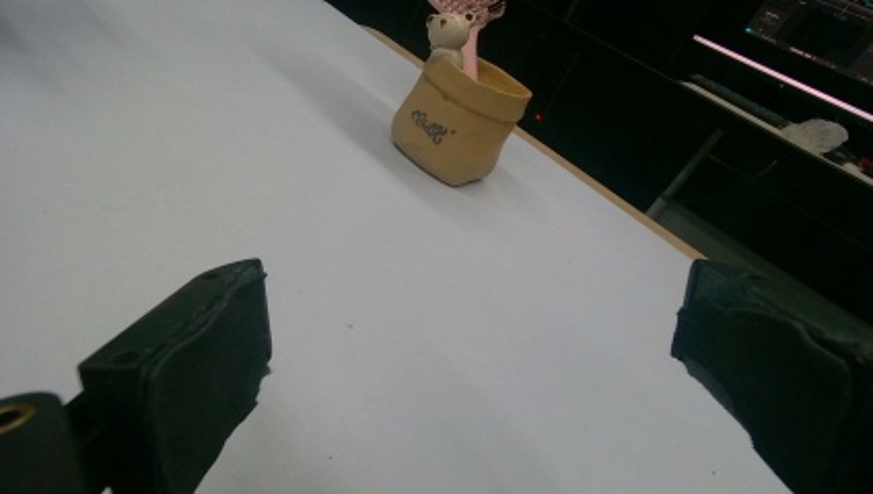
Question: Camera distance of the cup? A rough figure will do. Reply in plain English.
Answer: The depth is 30 centimeters.

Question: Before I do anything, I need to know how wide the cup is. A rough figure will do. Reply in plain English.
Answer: Best guess: 8 centimeters.

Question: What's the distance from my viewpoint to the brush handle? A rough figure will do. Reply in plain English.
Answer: 32 centimeters, roughly.

